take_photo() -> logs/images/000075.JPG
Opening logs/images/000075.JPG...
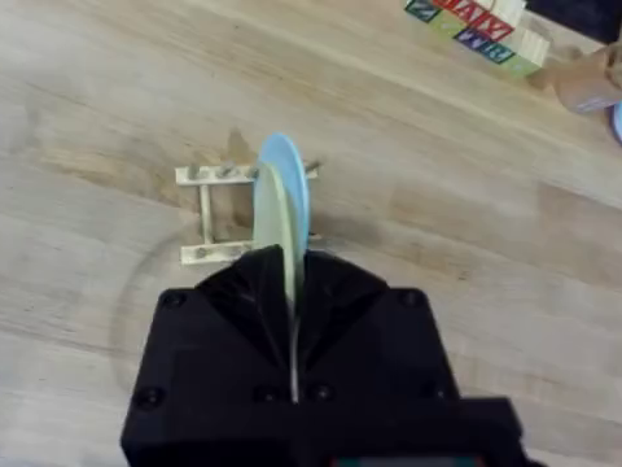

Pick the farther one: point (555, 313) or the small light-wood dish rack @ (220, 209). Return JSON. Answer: {"value": "point (555, 313)"}
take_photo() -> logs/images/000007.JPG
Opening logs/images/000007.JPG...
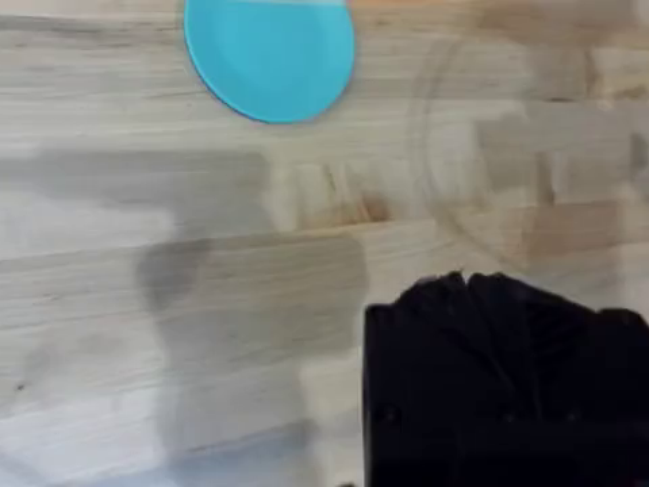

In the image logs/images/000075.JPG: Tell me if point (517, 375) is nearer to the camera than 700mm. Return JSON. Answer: {"value": true}
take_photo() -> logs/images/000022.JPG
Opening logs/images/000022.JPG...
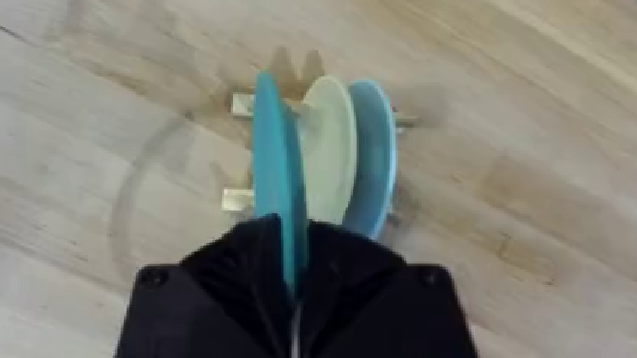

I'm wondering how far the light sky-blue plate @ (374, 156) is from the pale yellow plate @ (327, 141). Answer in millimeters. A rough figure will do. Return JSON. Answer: {"value_mm": 33}
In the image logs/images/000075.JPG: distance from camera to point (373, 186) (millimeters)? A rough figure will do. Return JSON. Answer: {"value_mm": 466}
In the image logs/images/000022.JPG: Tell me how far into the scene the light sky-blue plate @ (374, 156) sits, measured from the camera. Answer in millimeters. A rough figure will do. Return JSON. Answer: {"value_mm": 315}
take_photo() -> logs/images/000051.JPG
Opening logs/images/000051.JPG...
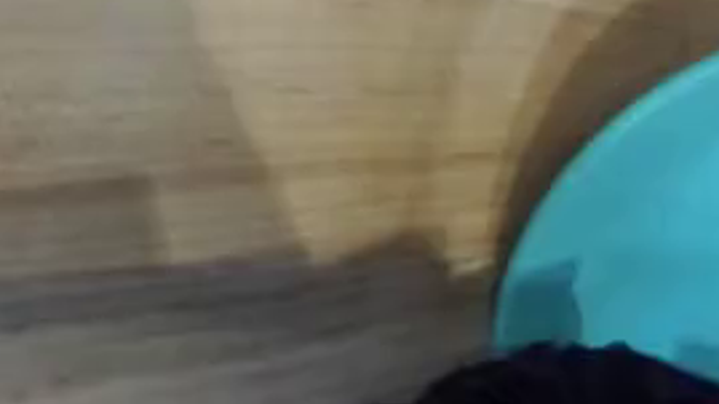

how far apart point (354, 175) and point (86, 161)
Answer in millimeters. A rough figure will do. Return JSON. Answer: {"value_mm": 48}
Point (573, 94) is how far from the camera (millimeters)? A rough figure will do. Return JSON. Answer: {"value_mm": 196}
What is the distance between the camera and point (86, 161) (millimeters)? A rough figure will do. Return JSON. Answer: {"value_mm": 131}
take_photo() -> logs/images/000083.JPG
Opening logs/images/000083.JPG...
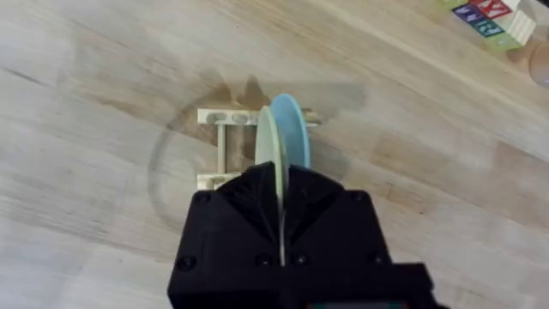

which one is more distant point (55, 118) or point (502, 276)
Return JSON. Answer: {"value": "point (502, 276)"}
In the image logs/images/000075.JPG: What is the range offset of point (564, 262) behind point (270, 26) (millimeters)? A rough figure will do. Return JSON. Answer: {"value_mm": 82}
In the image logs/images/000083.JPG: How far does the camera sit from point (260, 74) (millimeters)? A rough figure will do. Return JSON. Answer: {"value_mm": 336}
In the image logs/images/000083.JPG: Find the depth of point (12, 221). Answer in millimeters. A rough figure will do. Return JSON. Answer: {"value_mm": 303}
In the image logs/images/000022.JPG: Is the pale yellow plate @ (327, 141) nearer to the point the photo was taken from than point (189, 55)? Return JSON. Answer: {"value": true}
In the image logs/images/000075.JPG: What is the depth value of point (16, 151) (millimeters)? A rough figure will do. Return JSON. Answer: {"value_mm": 377}
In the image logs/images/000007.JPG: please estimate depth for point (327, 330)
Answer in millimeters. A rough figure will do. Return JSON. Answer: {"value_mm": 362}
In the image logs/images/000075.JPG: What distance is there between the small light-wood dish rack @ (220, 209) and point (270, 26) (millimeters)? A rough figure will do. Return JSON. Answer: {"value_mm": 180}
